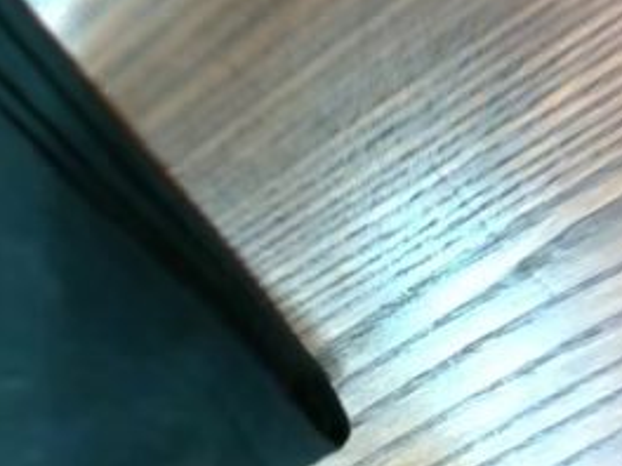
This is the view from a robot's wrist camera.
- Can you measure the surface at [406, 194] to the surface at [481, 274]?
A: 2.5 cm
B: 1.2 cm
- A
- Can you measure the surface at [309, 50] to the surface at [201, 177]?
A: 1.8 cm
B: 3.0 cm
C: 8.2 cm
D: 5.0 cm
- B
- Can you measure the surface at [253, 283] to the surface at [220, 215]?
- 1.7 cm
